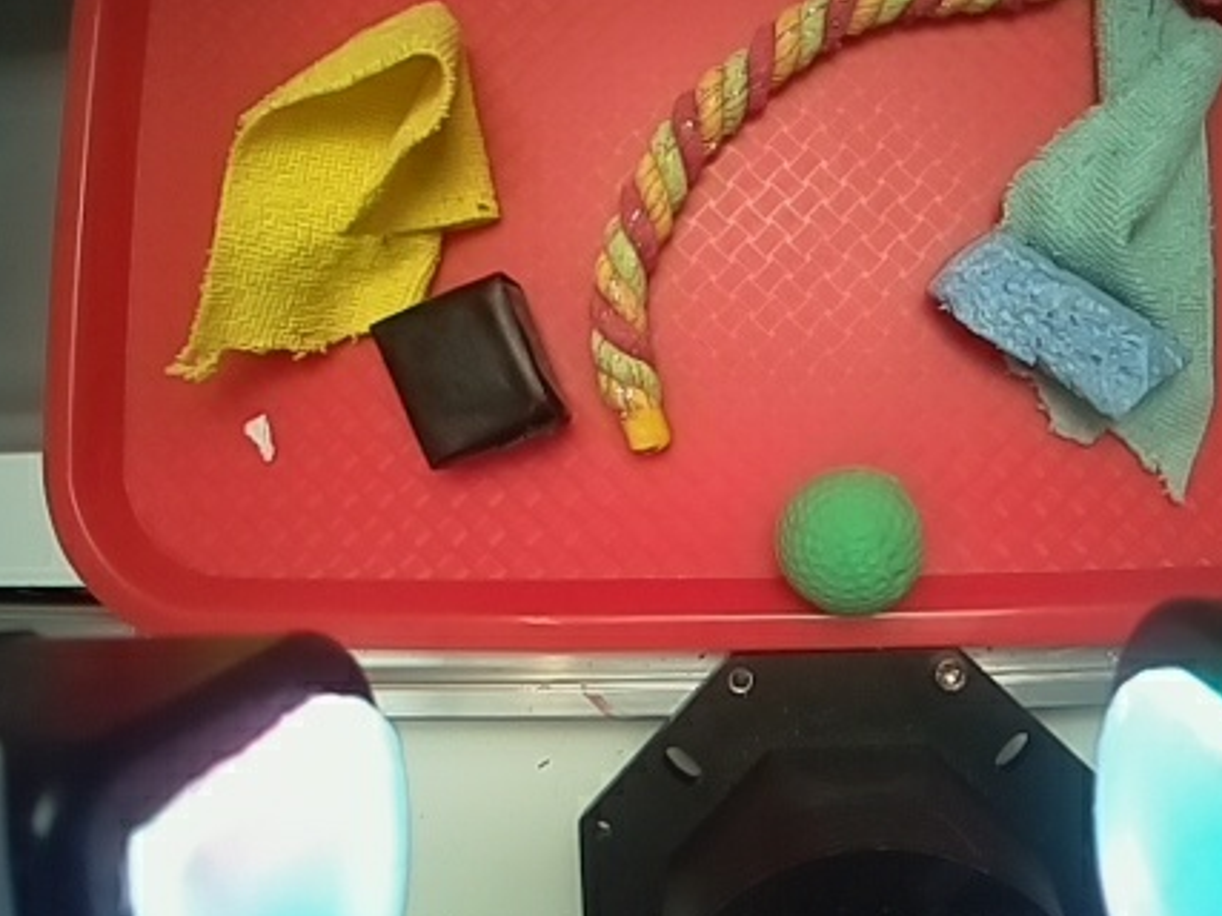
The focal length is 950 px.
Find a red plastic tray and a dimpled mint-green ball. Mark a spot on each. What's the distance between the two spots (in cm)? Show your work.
Red plastic tray: at (135, 81), depth ≈ 29.9 cm
Dimpled mint-green ball: at (848, 542), depth ≈ 24.9 cm
Difference in the image plane ≈ 26.4 cm
Depth difference = 29.9 - 24.9 = 5.0 cm
Straight-line distance = √(difference in the image plane² + depth difference²) = √(26.4² + 5.0²) = 26.9 cm
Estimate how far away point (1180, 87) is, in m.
0.273
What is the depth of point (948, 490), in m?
0.285
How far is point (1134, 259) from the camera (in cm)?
27.0
